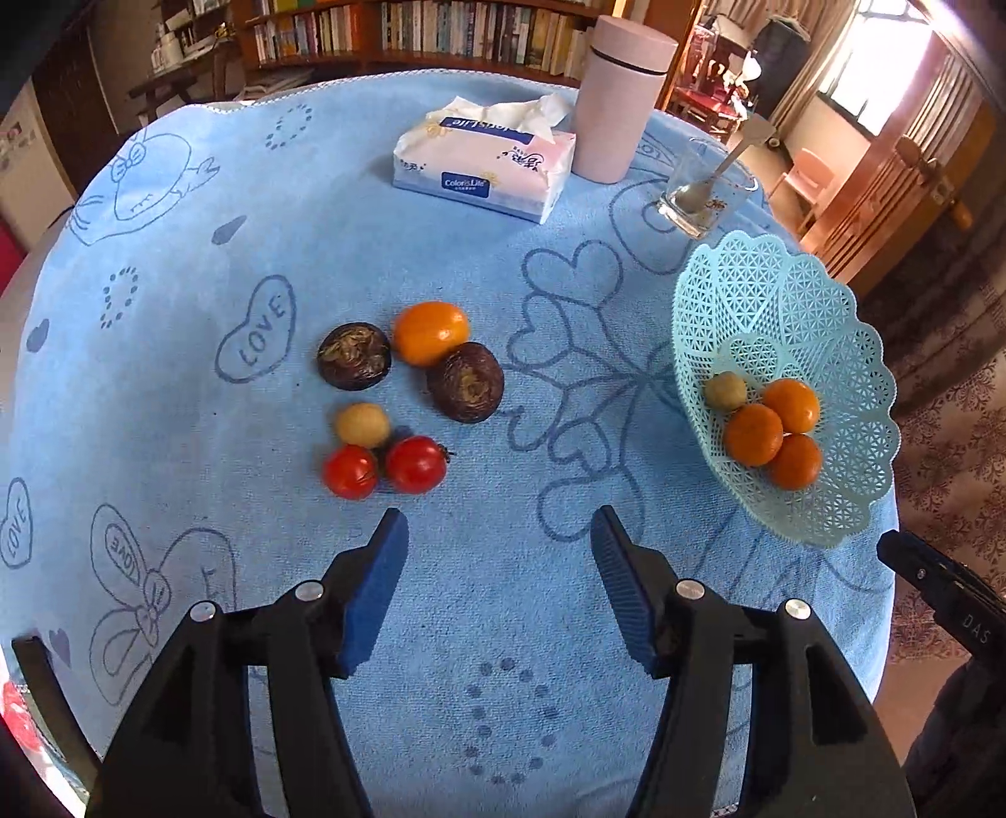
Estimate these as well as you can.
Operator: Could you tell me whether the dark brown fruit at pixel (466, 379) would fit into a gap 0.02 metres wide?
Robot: No
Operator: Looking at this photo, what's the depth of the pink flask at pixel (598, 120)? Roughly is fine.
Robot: It's about 0.24 metres away.
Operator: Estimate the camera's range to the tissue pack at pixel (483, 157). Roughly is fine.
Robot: 0.23 metres from the camera.
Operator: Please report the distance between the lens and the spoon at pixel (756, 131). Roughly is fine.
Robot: The depth is 0.22 metres.
